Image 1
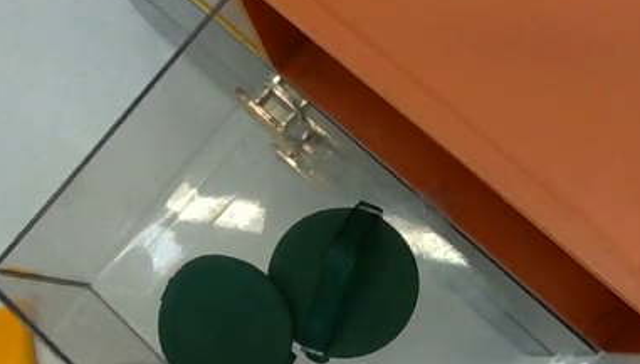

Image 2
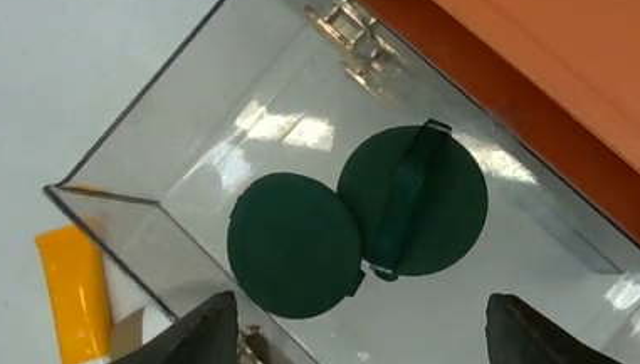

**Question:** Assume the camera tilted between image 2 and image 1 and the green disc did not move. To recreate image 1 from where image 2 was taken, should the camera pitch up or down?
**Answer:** Up

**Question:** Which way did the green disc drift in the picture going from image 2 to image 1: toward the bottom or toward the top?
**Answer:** Toward the bottom

